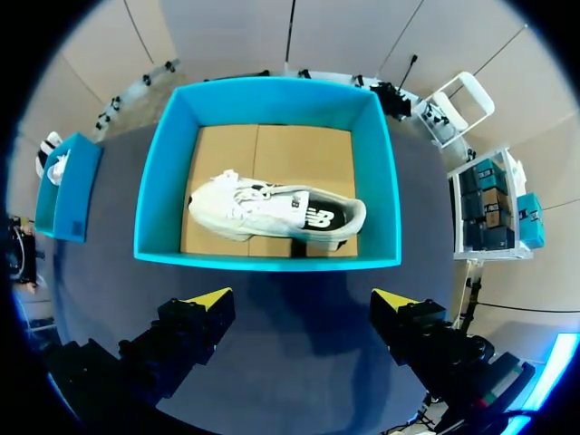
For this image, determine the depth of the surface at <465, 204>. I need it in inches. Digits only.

46.3

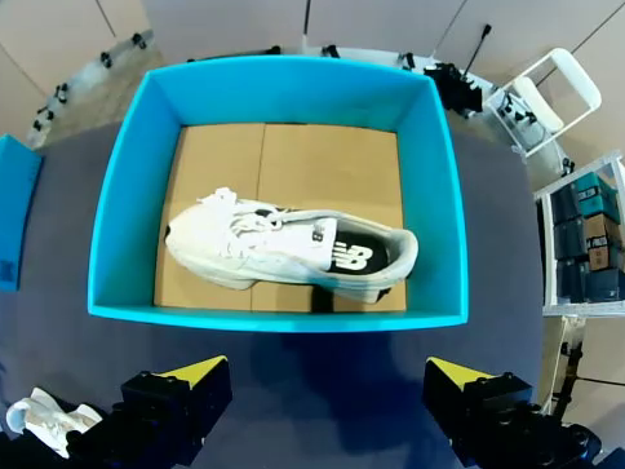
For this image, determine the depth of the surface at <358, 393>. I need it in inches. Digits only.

12.6

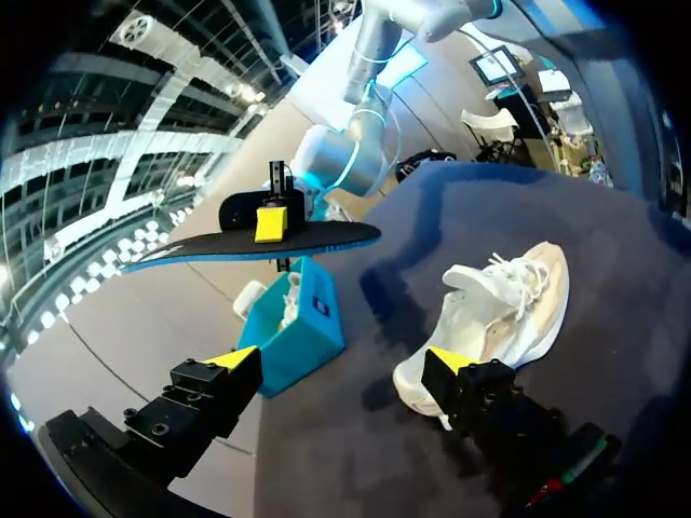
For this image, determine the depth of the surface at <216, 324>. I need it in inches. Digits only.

78.7

